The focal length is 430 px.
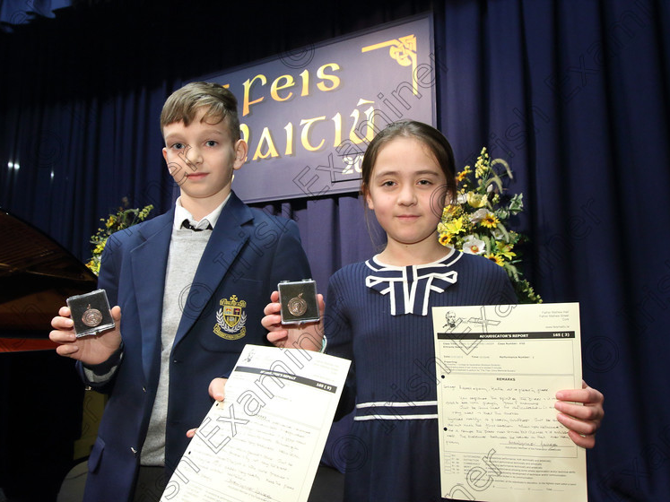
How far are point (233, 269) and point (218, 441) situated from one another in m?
0.44

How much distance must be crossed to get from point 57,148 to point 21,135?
602 millimetres

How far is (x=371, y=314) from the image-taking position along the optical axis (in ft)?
3.38

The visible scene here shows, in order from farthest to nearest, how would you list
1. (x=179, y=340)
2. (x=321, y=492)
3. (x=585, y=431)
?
(x=321, y=492), (x=179, y=340), (x=585, y=431)

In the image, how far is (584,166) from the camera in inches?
105

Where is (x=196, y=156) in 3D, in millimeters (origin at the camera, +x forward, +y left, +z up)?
(1106, 356, 244)

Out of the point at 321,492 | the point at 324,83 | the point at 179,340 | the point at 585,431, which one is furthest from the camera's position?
the point at 324,83

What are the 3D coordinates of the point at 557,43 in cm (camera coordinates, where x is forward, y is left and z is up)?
(290, -149, 139)

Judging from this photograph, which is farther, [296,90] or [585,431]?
[296,90]

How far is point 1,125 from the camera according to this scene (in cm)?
531

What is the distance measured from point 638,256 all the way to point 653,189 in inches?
15.5

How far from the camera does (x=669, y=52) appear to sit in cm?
256

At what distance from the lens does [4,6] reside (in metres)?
4.06

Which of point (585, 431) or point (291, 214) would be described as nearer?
point (585, 431)

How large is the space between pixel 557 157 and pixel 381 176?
2205mm

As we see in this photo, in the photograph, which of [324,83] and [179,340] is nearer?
[179,340]

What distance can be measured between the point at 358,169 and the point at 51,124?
4.13 metres

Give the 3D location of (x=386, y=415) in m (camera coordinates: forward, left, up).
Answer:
(0.96, -0.11, -0.37)

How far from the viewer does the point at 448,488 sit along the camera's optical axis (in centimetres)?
83

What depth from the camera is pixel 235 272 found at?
111 cm

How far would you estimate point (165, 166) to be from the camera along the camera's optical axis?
446cm

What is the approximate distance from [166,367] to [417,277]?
2.16 ft

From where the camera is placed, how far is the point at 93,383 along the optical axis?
1080 mm
